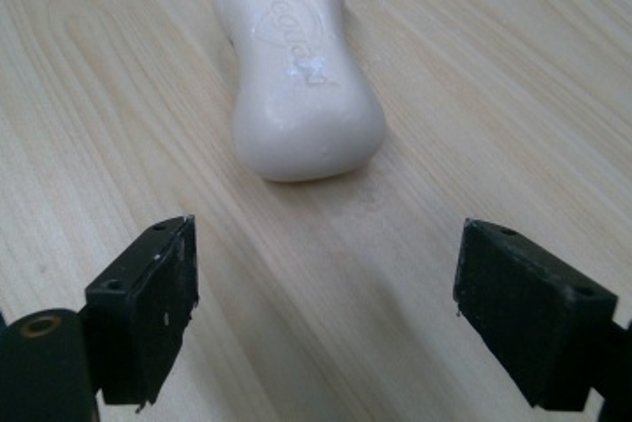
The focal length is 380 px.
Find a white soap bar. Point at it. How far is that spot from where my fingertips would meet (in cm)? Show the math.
Where the fingertips would meet: pixel (319, 233), depth ~ 11.2 cm
White soap bar: pixel (309, 118), depth ~ 11.8 cm
Ahead = object depth - fingertip depth = 11.8 - 11.2 = 0.6 cm
Right of the fingertips ~ -0.2 cm
Down from the fingertips ~ -3.5 cm
Straight-line distance = sqrt(ahead**2 + right**2 + down**2) = sqrt(0.6**2 + (-0.2)**2 + (-3.5)**2) = 3.6 cm
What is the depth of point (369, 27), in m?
0.17
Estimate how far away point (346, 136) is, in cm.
12.0
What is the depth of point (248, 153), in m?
0.12
